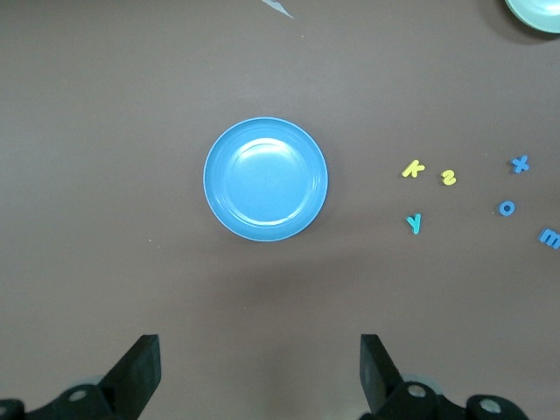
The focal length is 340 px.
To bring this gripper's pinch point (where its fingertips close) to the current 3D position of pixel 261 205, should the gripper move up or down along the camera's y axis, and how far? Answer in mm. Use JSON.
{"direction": "up", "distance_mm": 77}

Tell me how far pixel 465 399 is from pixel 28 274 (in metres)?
0.828

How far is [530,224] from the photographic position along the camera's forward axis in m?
0.573

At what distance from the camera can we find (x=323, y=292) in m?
0.595

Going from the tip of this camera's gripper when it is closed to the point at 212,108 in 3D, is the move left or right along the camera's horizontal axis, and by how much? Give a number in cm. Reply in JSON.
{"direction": "left", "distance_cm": 10.3}

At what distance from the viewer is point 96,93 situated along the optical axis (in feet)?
1.768

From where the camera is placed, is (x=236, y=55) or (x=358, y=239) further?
(x=358, y=239)

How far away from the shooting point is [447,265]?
1.924ft

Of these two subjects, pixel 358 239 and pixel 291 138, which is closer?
pixel 291 138

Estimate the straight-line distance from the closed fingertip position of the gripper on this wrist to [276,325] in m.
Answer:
0.462

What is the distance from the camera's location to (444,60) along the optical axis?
530 mm

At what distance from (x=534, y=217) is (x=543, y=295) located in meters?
0.144

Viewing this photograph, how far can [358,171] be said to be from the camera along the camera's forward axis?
56.0 centimetres

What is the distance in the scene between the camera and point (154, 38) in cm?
52.4

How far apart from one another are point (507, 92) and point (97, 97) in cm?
65.8

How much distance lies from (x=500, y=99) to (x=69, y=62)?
69.0cm

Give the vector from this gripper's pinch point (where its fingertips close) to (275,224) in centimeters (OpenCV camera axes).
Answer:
(-0.2, -4.5, 40.0)

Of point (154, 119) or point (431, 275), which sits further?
point (431, 275)

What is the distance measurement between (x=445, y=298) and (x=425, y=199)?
183 mm

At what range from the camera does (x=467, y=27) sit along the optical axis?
52.1 centimetres

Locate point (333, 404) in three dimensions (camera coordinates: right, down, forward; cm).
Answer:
(9.6, 35.8, 63.2)

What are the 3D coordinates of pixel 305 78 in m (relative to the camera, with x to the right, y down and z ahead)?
(0.036, -0.214, 0.535)

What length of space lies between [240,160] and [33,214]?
367 mm

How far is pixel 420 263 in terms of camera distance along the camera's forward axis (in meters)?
0.586

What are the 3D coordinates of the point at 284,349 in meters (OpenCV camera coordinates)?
(0.004, 0.246, 0.613)
